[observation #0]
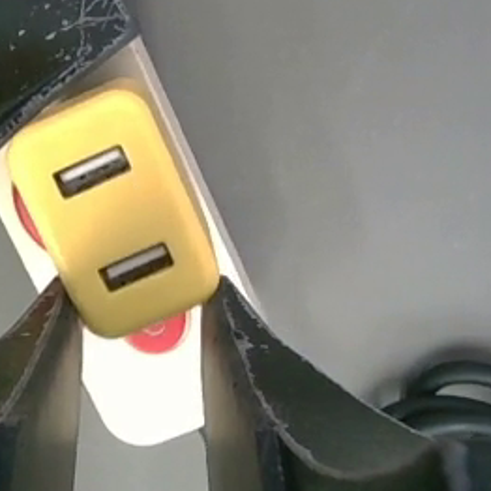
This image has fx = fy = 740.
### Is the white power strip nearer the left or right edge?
left

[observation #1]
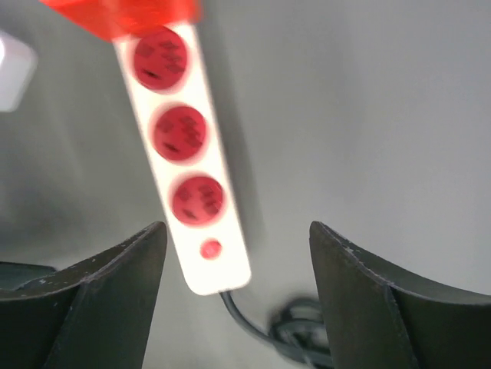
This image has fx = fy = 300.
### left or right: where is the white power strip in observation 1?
left

